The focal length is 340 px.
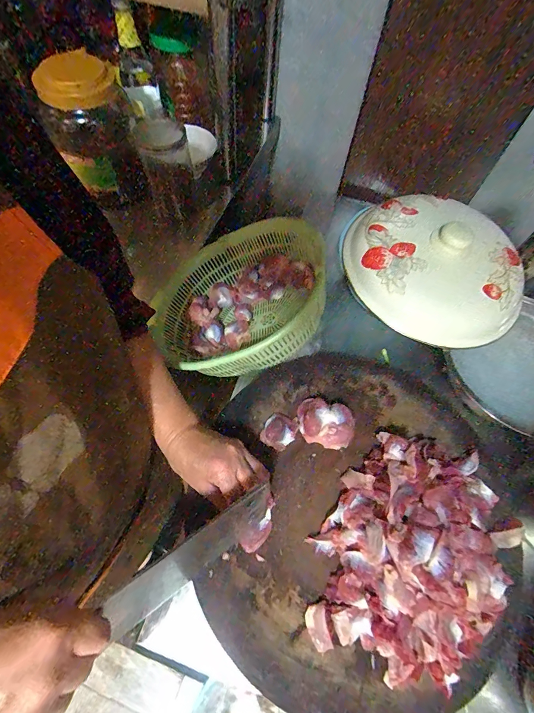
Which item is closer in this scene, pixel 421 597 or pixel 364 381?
pixel 421 597

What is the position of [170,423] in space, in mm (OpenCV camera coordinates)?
(-108, 75, 379)

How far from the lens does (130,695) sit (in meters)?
0.919

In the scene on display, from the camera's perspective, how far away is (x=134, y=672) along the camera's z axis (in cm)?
94.4

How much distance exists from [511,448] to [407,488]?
15.8cm

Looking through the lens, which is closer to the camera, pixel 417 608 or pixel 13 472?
pixel 13 472

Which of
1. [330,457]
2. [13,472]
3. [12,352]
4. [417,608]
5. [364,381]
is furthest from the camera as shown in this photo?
[364,381]

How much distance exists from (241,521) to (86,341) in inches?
10.20

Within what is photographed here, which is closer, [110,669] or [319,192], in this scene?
[319,192]

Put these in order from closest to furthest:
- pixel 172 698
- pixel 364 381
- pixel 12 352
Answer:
pixel 12 352, pixel 364 381, pixel 172 698

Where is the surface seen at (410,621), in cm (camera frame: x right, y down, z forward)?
(14.2, 26.1, 33.4)

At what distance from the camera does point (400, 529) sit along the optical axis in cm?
34.8

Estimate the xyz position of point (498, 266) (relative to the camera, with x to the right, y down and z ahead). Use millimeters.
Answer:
(322, -125, 471)

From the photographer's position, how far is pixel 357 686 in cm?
33.2

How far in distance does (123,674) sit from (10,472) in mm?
1122

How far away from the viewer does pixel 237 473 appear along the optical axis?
0.355 meters

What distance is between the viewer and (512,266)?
0.483 metres

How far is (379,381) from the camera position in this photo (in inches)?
19.03

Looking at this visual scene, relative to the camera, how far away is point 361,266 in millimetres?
497

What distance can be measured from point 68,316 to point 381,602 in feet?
1.414

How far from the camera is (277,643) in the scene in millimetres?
343

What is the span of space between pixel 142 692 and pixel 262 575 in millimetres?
938

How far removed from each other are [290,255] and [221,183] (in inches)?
12.33
